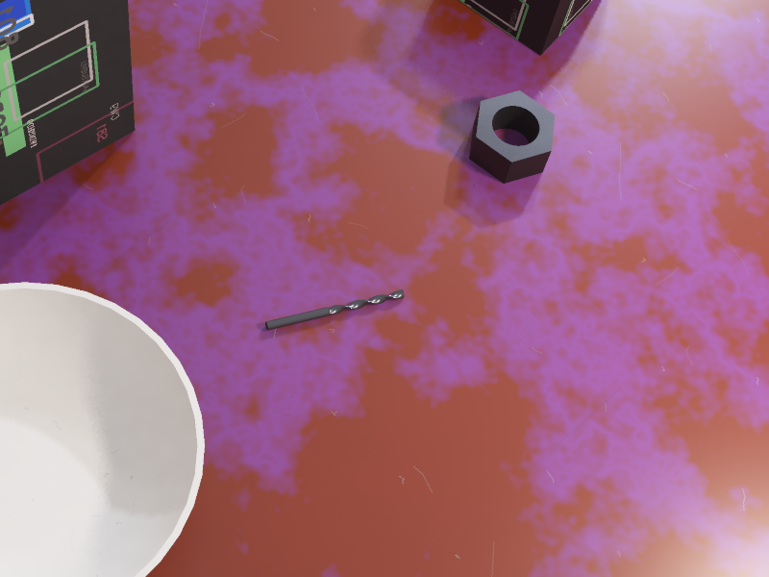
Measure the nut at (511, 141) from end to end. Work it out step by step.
Real size ~ 4.8 cm
Opposite edges: (506, 182), (518, 91)
Apparent size = sqrt((518 - 506)**2 + (182 - 91)**2) = 92 px
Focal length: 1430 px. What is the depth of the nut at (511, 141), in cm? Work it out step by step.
Distance from the camera = focal length * real size / apparent size = 1430 * 4.8 / 92 = 74.6 cm
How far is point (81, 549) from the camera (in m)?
0.604
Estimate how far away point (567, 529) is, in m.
0.640
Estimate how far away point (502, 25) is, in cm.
76.6
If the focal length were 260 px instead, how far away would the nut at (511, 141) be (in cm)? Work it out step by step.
Distance from the camera = focal length * real size / apparent size = 260 * 4.8 / 92 = 13.6 cm
